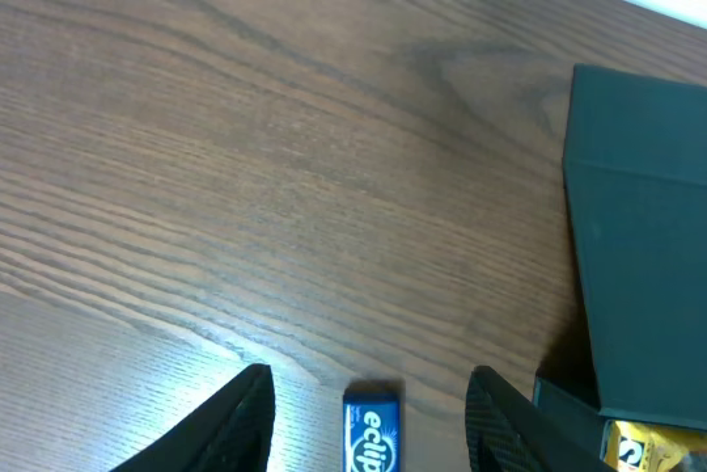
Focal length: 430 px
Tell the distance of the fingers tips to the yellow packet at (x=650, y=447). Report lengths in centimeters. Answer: 24.5
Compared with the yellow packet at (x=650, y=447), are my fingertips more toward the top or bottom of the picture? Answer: top
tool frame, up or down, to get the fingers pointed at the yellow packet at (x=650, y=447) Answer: down
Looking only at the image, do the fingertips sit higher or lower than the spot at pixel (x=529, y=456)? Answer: higher
